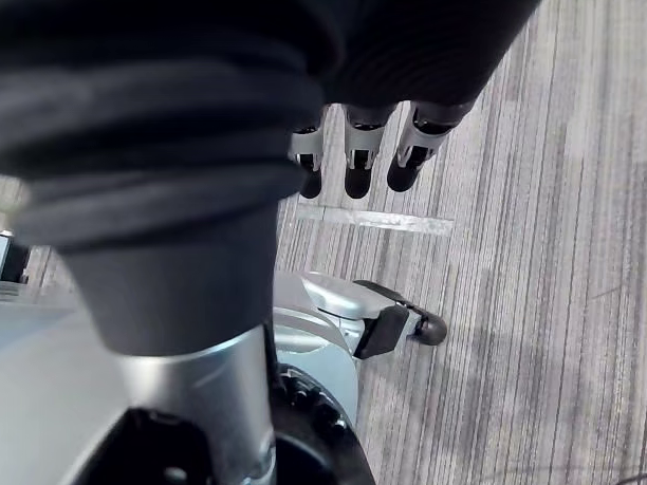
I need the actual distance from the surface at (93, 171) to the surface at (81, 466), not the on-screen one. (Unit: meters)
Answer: Estimated: 0.066 m.
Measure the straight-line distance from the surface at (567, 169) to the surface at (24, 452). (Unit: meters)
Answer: It comes to 0.681 m.
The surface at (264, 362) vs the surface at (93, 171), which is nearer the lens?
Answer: The surface at (93, 171) is closer.
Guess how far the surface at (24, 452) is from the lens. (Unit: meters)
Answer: Around 0.075 m.
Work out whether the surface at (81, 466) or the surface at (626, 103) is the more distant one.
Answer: The surface at (626, 103) sits farther back.
